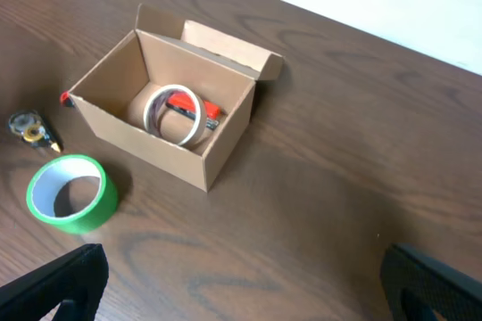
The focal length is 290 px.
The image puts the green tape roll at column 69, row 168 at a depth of 37.3 cm.
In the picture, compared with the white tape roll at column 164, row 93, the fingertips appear lower.
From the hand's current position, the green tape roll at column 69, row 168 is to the left.
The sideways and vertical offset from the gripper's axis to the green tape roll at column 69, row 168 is 22.6 cm to the left and 9.4 cm down.
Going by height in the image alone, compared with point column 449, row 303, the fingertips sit higher.
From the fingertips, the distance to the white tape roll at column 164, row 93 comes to 36.3 cm.
